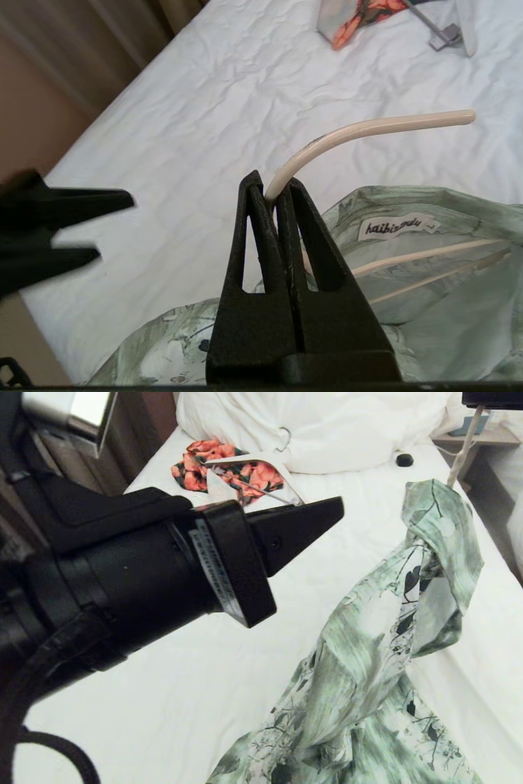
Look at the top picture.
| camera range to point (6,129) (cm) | 138.9 |
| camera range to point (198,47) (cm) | 84.5 |
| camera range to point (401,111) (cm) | 60.8 |
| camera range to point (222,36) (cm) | 84.1 |
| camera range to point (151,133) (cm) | 75.1 |
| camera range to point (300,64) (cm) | 72.6 |
